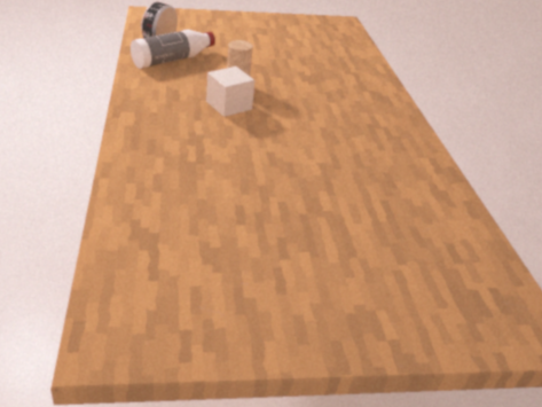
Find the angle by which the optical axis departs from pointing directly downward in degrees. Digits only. 51
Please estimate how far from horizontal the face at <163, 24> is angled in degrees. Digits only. 89
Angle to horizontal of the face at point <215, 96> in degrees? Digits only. 90
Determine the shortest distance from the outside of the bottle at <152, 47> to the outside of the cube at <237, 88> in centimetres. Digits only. 14.6
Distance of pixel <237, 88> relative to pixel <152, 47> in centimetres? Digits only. 21.5
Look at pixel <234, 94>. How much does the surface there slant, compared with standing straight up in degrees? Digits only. 0
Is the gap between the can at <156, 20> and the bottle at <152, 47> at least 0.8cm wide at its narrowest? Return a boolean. True
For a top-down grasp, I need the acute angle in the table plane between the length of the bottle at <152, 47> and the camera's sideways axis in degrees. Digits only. 39
